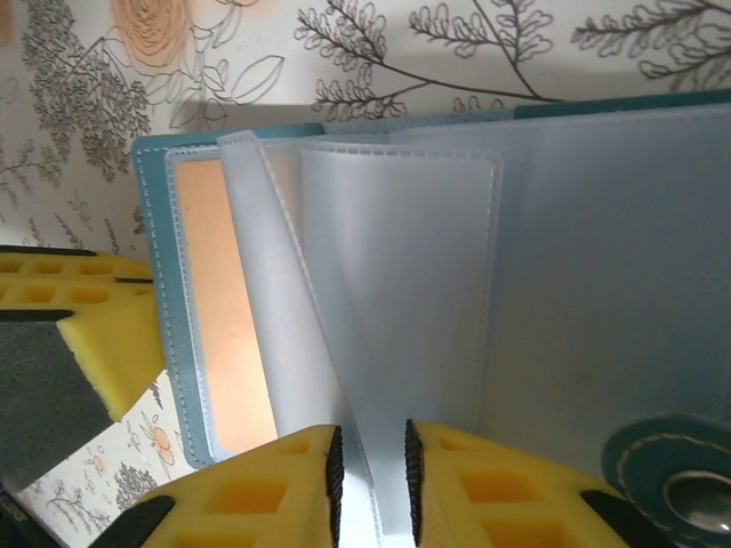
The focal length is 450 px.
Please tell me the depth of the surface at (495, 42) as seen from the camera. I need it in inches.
3.2in
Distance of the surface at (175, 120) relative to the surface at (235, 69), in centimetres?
3.1cm
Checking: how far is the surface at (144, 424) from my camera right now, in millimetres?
195mm
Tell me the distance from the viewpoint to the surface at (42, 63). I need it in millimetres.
170mm
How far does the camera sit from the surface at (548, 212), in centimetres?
7.5cm
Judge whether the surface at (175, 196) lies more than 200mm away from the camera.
no
